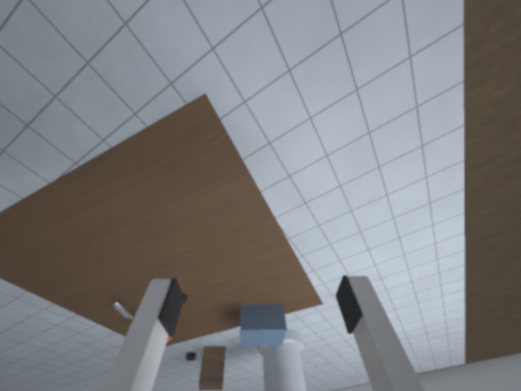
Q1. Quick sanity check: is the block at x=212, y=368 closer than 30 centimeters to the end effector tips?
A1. no

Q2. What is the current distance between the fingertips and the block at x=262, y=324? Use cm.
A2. around 22.4 centimeters

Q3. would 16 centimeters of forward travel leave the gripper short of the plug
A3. no

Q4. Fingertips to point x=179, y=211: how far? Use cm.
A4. around 13.0 centimeters

